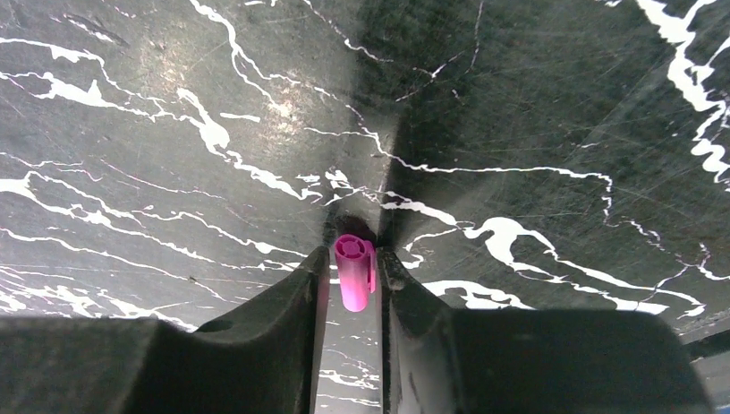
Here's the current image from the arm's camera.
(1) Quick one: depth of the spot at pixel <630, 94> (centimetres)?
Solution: The spot at pixel <630, 94> sits about 9.0 centimetres away.
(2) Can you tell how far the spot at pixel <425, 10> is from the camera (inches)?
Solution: The spot at pixel <425, 10> sits about 3.3 inches away.
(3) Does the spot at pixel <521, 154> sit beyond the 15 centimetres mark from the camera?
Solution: Nope.
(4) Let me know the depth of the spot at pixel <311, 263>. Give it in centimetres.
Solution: That's 12.3 centimetres.
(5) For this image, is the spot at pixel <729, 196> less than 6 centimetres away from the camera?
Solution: Nope.
